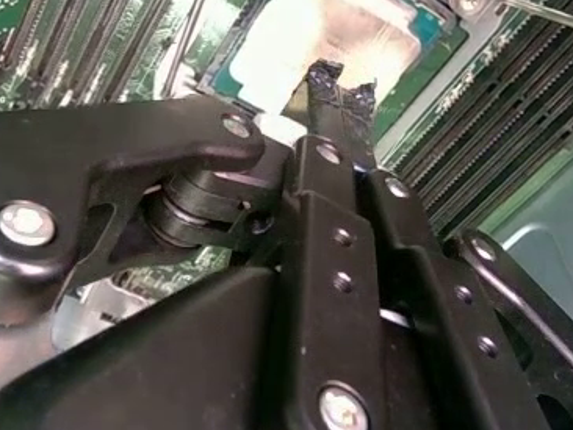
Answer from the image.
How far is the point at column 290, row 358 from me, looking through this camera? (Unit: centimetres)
7 centimetres
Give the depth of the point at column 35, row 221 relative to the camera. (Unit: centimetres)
7 centimetres
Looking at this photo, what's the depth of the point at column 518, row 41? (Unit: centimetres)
17 centimetres
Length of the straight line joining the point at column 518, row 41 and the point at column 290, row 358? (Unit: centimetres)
14 centimetres
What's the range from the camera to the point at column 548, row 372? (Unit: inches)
4 inches
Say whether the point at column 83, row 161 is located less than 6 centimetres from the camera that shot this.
no
